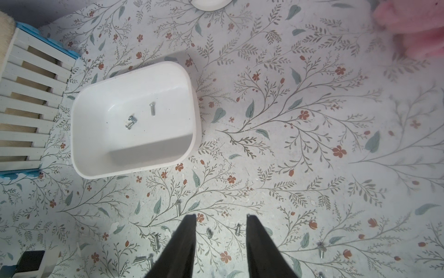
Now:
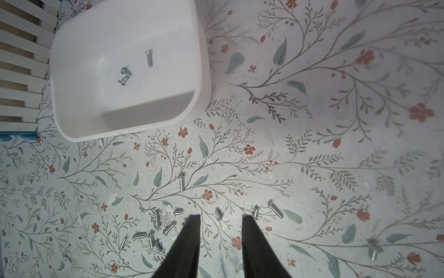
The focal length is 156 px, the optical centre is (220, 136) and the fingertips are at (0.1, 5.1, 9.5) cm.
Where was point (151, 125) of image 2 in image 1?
[158, 165]
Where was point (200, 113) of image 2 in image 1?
[193, 152]
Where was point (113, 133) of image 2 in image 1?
[126, 172]
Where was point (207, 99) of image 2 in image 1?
[199, 141]
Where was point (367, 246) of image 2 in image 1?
[317, 248]
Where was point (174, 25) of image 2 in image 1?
[173, 86]
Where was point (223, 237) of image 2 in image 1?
[213, 253]
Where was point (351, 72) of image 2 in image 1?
[296, 124]
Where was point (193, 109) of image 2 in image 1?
[191, 150]
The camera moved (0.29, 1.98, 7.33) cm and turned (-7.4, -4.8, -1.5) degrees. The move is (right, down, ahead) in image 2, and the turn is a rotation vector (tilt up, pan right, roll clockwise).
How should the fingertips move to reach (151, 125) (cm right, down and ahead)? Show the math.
Same point in image 1: (158, 165)
Lens distortion: small
Corrected for the turn = (158, 165) rotated by (7.4, 4.8, 1.5) degrees = (173, 143)
Parallax in x = 173 − 151 = 22 px
Pixels from centre = 173 − 220 = -47 px
Depth = (focal length × move right − pixels from centre × move ahead) / parallax = (156 × 0.29 − (-47) × 7.33) / 22 = (45.24 − (-344.51)) / 22 = 389.75 / 22 = 17.7 cm
Right of the camera = (x − centre x) × depth / focal length = (151 − 220) × 17.7 / 156 = -7.8 cm
Down from the camera = (y − centre y) × depth / focal length = (125 − 136) × 17.7 / 156 = -1.2 cm
Offset = (right, down, depth) − fingertips = (-7.8, -1.2, 17.7) − (0.1, 5.1, 9.5) = (-7.9, -6.3, 8.2) cm
Between the fingers? no
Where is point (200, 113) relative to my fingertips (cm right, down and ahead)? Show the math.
Same point in image 1: (193, 152)
Lens distortion: small, but non-square pixels can throw off triangulation
Estimated depth ≈ 21.2 cm
Right of the camera ≈ -2.7 cm
Down from the camera ≈ -2.9 cm
Offset = (right, down, depth) − fingertips = (-2.7, -2.9, 21.2) − (0.1, 5.1, 9.5) = (-2.8, -8.0, 11.7) cm
Between the fingers? no
